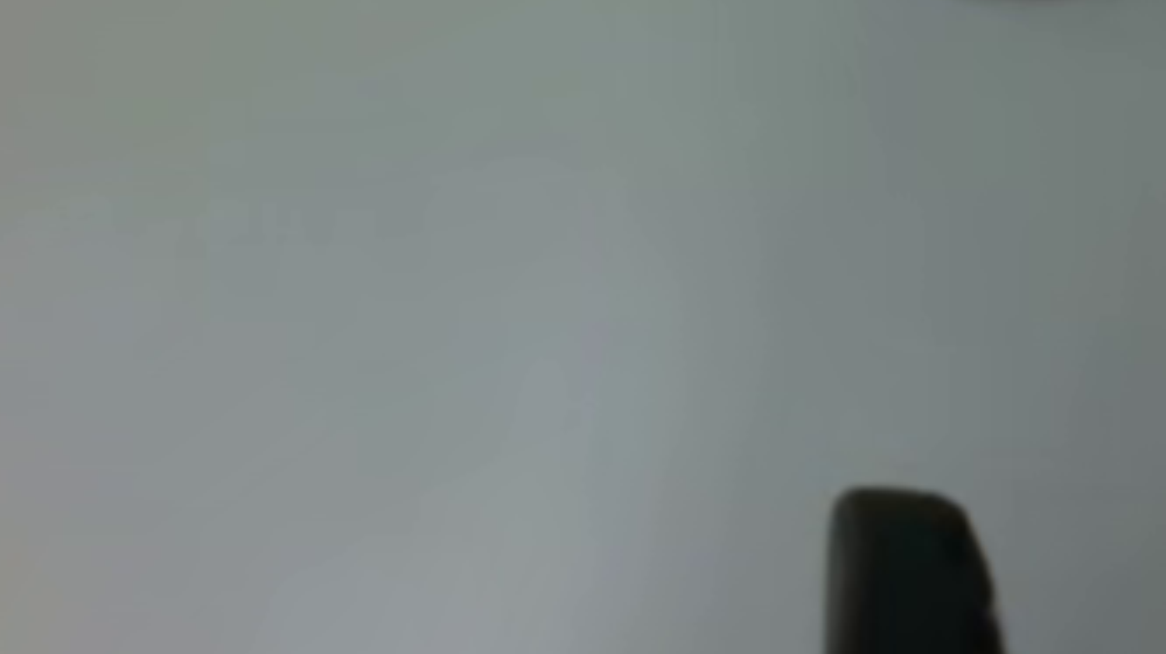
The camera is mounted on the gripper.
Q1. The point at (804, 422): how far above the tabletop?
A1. Relative to the tabletop, the height of the point at (804, 422) is 0.0 cm.

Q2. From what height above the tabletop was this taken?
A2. The camera is 42.1 cm above the tabletop.

